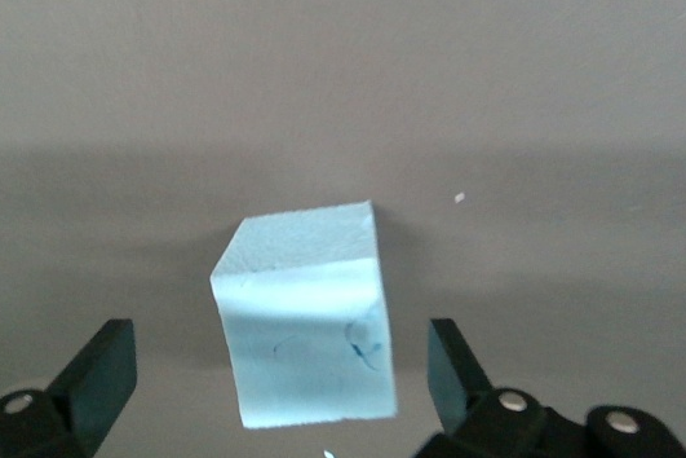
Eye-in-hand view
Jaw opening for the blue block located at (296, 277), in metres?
My estimate is 0.056 m.
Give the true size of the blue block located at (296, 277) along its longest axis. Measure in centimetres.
8.5 cm.
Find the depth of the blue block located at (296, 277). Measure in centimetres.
Close to 16.9 cm.
